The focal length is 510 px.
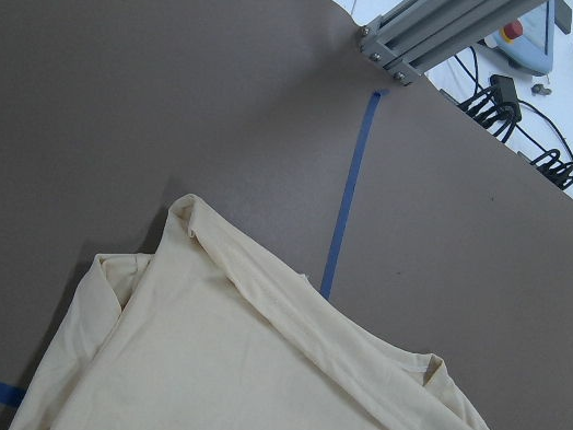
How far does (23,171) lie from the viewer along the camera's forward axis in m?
0.306

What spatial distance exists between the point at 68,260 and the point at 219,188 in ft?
0.392

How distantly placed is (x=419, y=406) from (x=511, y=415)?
5.38 inches

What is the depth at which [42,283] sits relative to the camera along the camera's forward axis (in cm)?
29.7

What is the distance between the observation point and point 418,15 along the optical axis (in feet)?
1.452

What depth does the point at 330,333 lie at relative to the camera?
399mm

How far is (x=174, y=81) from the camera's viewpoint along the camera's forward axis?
37.9 centimetres

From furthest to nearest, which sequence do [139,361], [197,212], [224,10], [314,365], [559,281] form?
[559,281]
[224,10]
[314,365]
[197,212]
[139,361]

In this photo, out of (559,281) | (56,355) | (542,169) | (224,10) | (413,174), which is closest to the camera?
(56,355)

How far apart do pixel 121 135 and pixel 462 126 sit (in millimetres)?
378

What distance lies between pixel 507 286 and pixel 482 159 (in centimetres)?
14.1

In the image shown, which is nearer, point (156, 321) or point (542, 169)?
point (156, 321)

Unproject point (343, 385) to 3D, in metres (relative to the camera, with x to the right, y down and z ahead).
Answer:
(0.045, 0.133, 0.395)

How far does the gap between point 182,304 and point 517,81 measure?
2.436 feet

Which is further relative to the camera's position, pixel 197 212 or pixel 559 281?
pixel 559 281

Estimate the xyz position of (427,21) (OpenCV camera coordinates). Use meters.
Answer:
(0.120, -0.166, 0.446)

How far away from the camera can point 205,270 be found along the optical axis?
1.161ft

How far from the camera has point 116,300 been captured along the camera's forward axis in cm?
31.4

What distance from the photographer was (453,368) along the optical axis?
473mm

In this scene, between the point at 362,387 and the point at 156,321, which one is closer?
the point at 156,321

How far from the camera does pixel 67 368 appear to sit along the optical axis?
0.958ft

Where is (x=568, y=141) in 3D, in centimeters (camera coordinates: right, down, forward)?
(49.0, -12.7, 90.5)

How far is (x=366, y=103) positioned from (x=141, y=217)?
25.2cm
